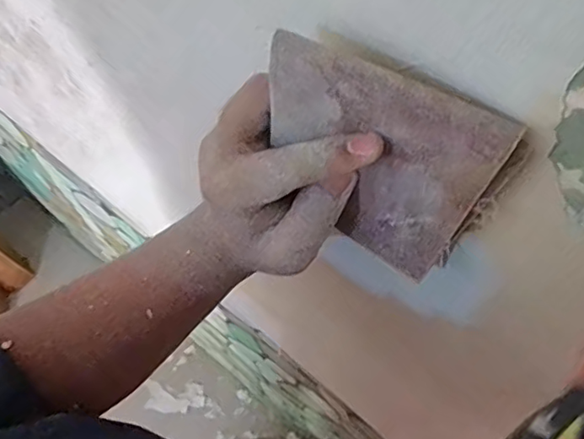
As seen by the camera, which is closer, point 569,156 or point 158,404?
point 569,156

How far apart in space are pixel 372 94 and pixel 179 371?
175.7cm

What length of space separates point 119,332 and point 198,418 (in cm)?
154.8

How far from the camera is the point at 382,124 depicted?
22.8 cm

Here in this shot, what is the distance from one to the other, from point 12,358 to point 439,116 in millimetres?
328

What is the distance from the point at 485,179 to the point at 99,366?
0.28 metres

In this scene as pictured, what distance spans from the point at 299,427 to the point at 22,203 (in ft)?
4.26

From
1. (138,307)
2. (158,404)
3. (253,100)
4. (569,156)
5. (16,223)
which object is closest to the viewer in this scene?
(569,156)

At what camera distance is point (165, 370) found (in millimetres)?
1834

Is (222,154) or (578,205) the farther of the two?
(222,154)

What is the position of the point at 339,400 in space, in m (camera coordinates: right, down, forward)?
(0.077, 0.294, 0.913)

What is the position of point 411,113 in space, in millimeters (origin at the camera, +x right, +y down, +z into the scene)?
(45, -40, 213)

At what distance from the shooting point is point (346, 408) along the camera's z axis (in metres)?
0.91

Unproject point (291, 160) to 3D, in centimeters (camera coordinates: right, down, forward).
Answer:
(0.0, -2.6, 24.6)

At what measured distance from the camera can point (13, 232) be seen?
2069 millimetres

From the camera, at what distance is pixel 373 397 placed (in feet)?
2.98

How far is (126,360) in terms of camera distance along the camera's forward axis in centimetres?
38.7

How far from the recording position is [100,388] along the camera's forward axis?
394mm

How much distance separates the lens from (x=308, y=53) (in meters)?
0.22

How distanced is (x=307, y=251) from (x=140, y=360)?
0.18m

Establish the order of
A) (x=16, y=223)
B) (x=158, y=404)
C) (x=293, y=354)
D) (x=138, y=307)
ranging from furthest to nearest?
(x=16, y=223)
(x=158, y=404)
(x=293, y=354)
(x=138, y=307)

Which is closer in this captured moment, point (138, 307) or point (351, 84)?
point (351, 84)

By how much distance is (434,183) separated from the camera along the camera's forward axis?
0.24 meters
